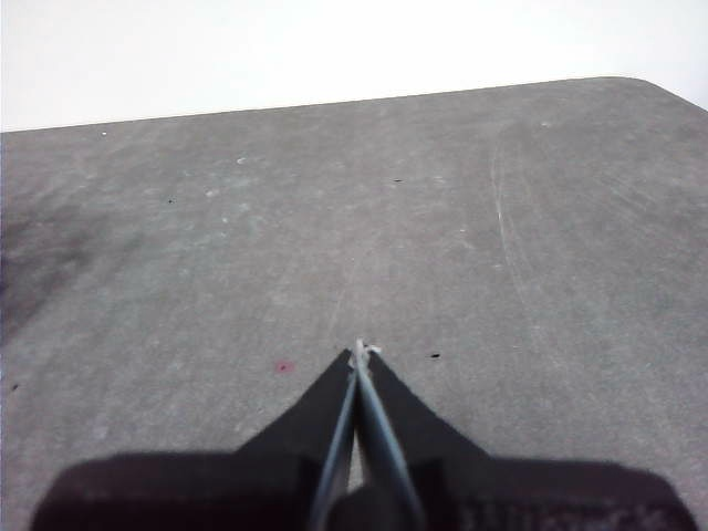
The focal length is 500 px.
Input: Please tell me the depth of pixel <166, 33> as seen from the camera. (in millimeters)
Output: 653 millimeters.
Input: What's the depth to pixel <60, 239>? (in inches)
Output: 17.4 inches.
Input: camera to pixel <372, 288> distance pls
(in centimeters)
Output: 35.3 centimeters.
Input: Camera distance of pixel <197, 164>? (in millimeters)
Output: 570 millimeters.
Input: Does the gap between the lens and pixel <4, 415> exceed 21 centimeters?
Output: Yep.
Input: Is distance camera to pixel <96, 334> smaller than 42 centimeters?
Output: Yep.
